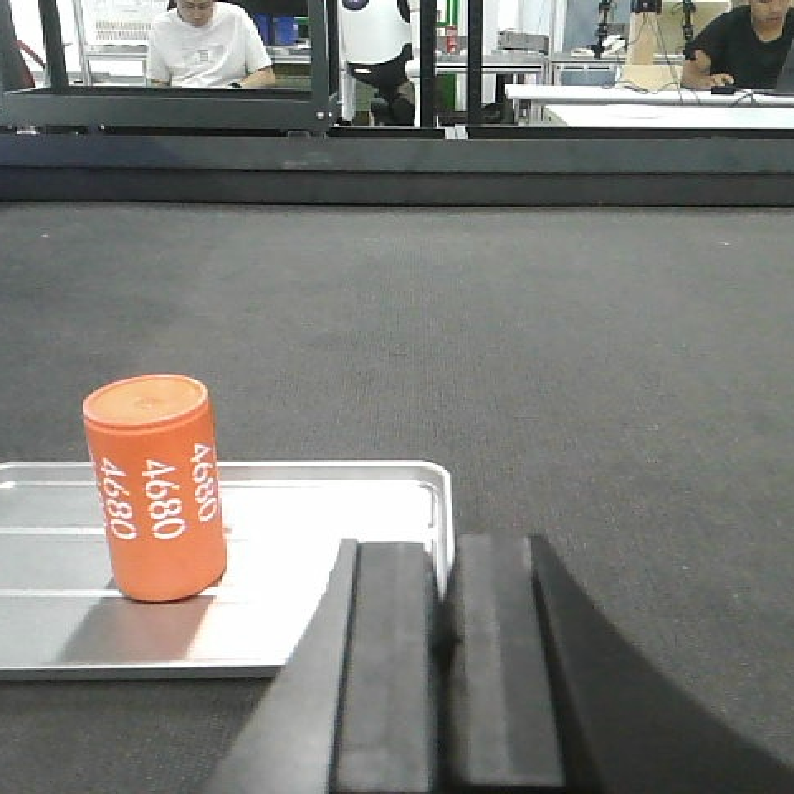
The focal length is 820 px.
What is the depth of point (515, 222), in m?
0.92
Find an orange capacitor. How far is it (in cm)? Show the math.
Position in the image: (148, 422)
Edges: (141, 376), (181, 597)
Size in the image = √((181 - 141)² + (597 - 376)²) = 225 px
Physical size ≈ 8.9 cm
Distance from the camera = focal length × physical size / size in the image = 820 × 8.9 / 225 = 32.4 cm
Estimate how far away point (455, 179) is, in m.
0.98
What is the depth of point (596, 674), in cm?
8.3
